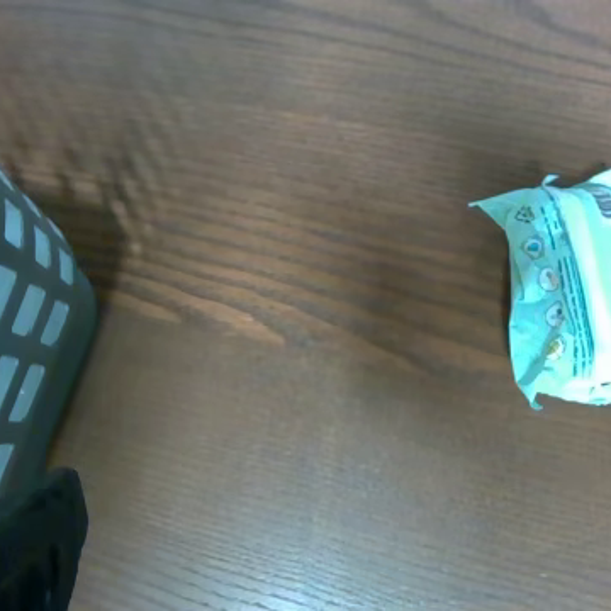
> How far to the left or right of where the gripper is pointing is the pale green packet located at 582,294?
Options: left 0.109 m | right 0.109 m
right 0.109 m
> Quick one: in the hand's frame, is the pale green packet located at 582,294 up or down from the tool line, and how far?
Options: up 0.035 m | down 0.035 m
down 0.035 m
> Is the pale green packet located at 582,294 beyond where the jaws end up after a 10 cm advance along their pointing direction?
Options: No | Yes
Yes
